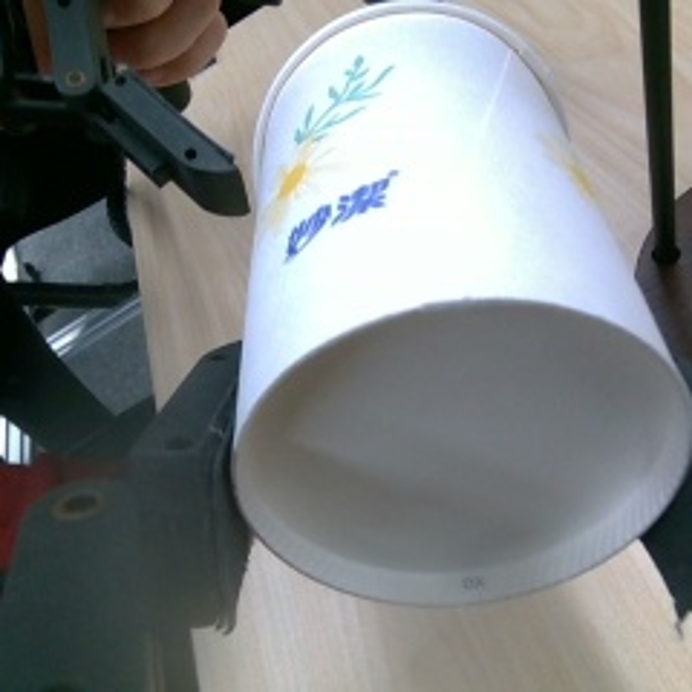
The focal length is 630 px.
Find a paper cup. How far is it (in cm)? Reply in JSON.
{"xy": [468, 425], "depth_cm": 6.6}
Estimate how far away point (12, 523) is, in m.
0.317
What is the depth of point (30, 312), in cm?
144.6
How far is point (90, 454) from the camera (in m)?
0.483
